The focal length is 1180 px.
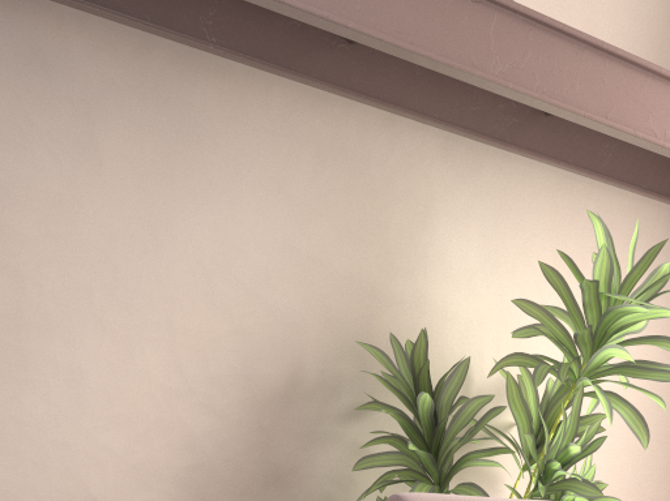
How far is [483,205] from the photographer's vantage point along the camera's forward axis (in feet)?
14.4

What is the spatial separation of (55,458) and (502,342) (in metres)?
1.77

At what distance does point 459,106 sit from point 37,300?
160 cm

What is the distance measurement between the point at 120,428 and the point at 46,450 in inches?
9.4

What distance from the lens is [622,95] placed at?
3.73m

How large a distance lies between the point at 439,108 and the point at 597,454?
157 centimetres

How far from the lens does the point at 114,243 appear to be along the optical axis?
358 cm

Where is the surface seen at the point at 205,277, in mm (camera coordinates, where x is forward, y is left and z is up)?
(3754, 390, -85)

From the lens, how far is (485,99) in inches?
171

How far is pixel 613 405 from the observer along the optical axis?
3831 millimetres

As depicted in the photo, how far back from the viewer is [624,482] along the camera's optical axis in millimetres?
4954

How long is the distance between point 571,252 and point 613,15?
34.2 inches

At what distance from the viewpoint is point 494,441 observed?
4493 mm

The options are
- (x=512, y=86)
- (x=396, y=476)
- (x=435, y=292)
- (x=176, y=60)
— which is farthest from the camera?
(x=435, y=292)

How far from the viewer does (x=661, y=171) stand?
16.0ft

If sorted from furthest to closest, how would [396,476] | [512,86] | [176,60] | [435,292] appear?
[435,292]
[396,476]
[176,60]
[512,86]

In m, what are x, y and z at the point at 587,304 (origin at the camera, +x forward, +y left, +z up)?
(3.85, -0.80, -0.16)

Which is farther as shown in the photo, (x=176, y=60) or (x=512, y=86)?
(x=176, y=60)

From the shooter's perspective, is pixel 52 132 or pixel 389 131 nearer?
pixel 52 132

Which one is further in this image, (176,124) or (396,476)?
(396,476)

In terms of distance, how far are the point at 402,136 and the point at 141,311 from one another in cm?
109

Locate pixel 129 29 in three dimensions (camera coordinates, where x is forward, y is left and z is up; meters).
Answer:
(3.60, 0.55, 0.56)

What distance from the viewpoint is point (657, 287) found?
3998 mm
